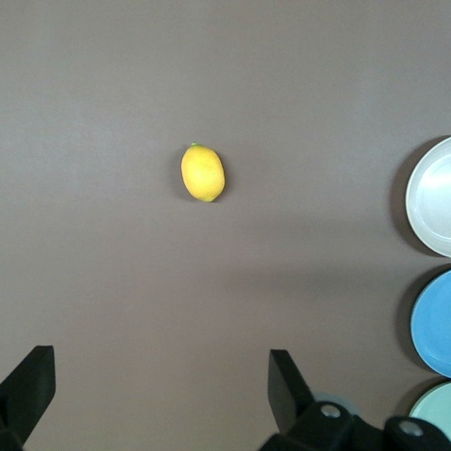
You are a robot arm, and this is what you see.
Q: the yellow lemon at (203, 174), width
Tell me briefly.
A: Around 7.4 centimetres across.
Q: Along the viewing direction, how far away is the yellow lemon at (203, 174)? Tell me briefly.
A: Around 53.7 centimetres.
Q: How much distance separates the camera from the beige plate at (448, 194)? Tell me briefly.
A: Approximately 56.9 centimetres.
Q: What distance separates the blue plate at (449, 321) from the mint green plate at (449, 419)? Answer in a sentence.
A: It's about 16.8 centimetres.
